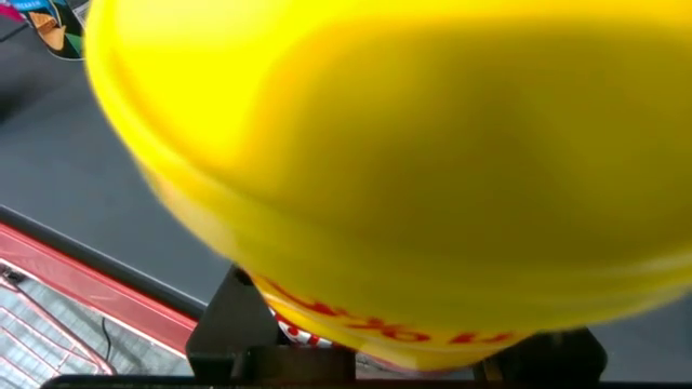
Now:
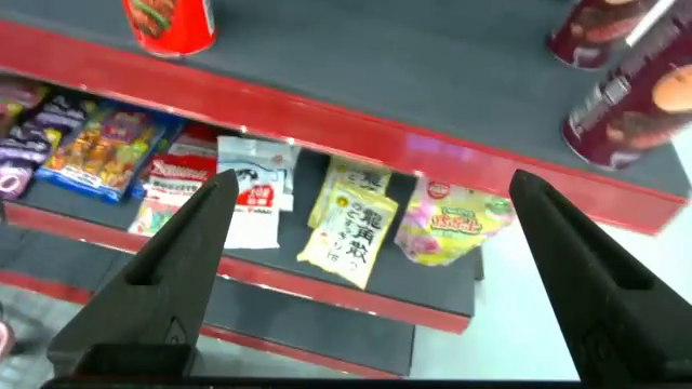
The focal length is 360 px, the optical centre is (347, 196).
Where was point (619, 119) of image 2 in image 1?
out of view
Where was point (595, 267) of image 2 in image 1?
on the gripper
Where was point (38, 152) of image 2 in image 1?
hidden
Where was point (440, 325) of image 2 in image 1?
out of view
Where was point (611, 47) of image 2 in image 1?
out of view
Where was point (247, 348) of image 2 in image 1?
out of view
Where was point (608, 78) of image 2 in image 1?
out of view
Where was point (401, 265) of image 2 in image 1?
out of view
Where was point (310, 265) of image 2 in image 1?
out of view
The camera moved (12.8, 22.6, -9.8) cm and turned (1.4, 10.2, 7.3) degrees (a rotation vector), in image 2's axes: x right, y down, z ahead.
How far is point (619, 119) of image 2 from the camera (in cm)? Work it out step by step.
In image 1: out of view, so can't triangulate
Estimated depth: about 26.2 cm
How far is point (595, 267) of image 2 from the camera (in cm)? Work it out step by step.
In image 1: it moves with the camera, so can't triangulate
Estimated depth: about 8.5 cm
